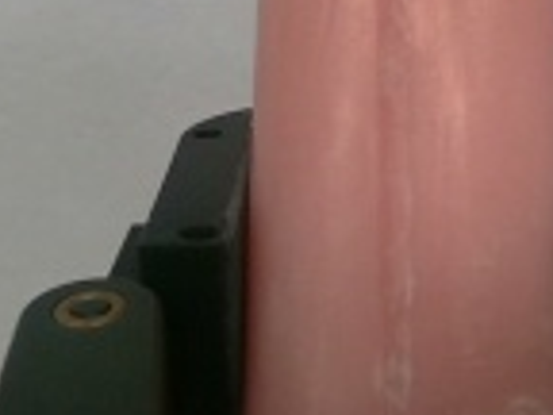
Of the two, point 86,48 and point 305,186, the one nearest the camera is point 305,186.
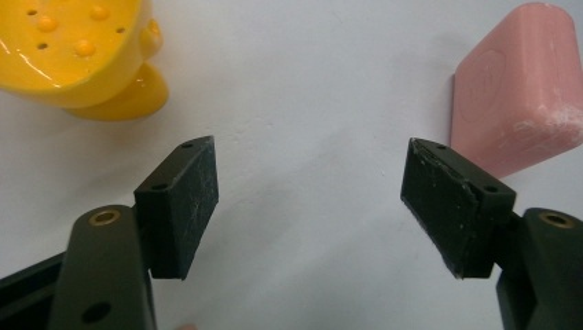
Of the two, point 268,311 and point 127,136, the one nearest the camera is point 268,311.
